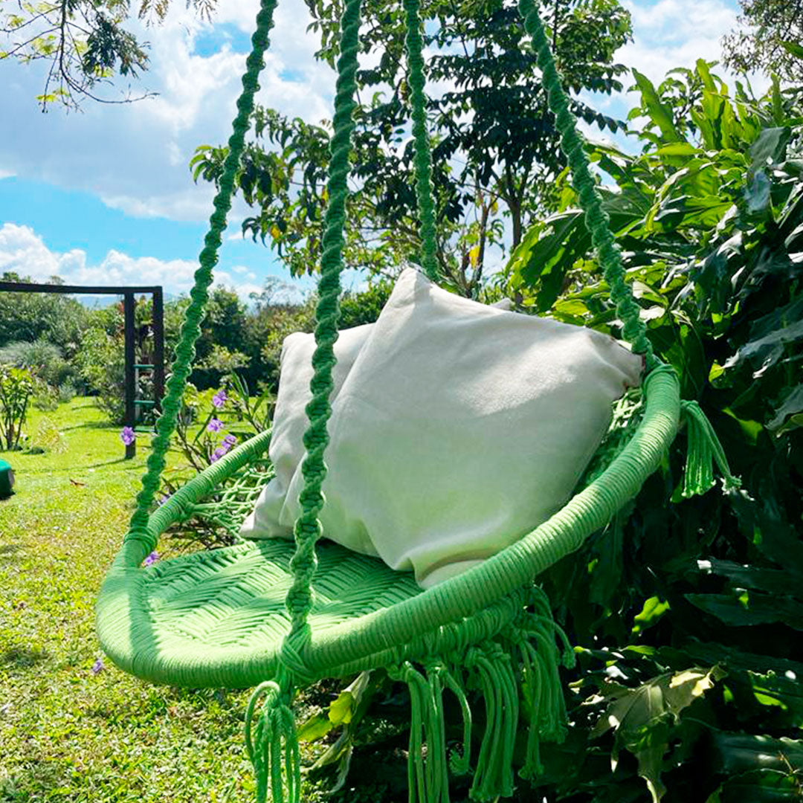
Compare point (544,467) with the flowering plant near (211,444): which one is closer to the camera?
A) point (544,467)
B) the flowering plant near (211,444)
Answer: A) point (544,467)
Give the 3D distance separating the white throw pillow near (444,427) and the flowering plant near (211,444).
A) 1.76 m
B) 2.59 m
Answer: A) 1.76 m
What's the distance from my viewpoint to the white throw pillow near (444,427)?
A) 3.21 m
B) 6.30 m
C) 1.64 m
D) 0.84 m
Answer: C) 1.64 m
How far is point (231,477) to point (496,153)?
A) 4.73 m
B) 2.21 m
Answer: B) 2.21 m
Compute the depth difference, point (496,153) minus point (231,477).
A) 0.86 m
B) 1.29 m
C) 1.93 m
D) 0.57 m
Answer: C) 1.93 m
